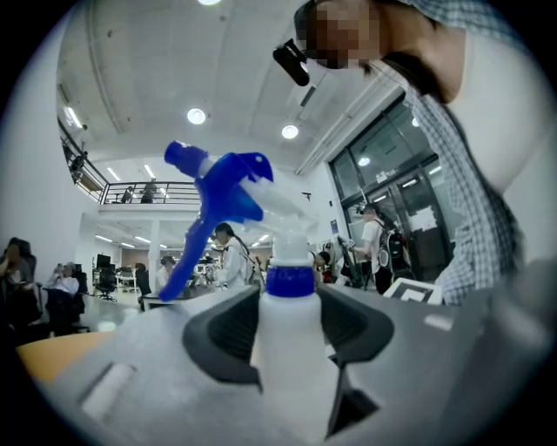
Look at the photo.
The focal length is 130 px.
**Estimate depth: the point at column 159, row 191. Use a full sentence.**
In camera coordinates, the point at column 159, row 191 has a depth of 2.56 metres.

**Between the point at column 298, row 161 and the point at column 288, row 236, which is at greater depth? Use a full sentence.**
For the point at column 298, row 161 versus the point at column 288, row 236, the deeper object is the point at column 298, row 161.

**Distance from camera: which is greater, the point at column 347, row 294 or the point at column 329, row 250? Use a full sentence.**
Looking at the point at column 347, row 294 and the point at column 329, row 250, the one further back is the point at column 329, row 250.

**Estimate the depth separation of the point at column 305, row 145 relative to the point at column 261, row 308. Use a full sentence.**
The distance from the camera to the point at column 305, row 145 exceeds that to the point at column 261, row 308 by 3.68 metres.

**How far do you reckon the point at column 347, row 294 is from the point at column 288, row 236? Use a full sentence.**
The Euclidean distance from the point at column 347, row 294 to the point at column 288, row 236 measures 0.05 metres.

